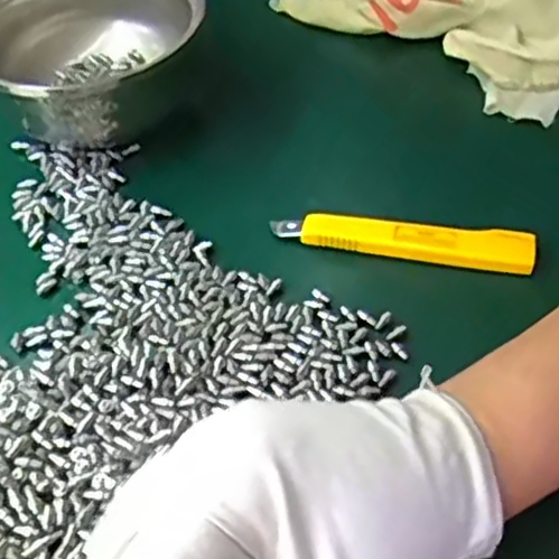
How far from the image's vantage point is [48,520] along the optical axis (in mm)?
288

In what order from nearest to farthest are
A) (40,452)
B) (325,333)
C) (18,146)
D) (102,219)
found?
(40,452), (325,333), (102,219), (18,146)

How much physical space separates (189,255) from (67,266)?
0.191 ft

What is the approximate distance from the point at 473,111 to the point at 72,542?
1.115ft

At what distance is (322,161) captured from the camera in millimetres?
581

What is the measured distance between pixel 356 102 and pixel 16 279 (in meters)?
0.265

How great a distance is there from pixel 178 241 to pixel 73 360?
3.16 inches

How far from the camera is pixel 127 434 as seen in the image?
30.7 centimetres

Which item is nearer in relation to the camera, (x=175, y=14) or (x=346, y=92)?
(x=175, y=14)

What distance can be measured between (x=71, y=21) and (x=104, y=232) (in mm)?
126

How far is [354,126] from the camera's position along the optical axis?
0.542 m

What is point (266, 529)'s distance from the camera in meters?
0.192

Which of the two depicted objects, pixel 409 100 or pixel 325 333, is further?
pixel 409 100

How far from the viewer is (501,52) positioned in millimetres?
442

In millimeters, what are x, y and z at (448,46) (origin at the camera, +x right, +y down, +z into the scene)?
(106, -145, 466)

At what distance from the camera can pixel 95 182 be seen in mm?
412

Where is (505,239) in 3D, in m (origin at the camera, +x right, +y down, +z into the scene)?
(0.110, -0.020, 0.357)

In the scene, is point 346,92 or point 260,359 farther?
point 346,92

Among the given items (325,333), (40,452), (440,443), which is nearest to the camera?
(440,443)

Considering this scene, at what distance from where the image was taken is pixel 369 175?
569 mm

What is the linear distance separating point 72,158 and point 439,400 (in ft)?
0.885

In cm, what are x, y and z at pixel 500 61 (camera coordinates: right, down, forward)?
(13.2, -13.0, 44.1)

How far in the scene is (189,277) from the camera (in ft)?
1.198
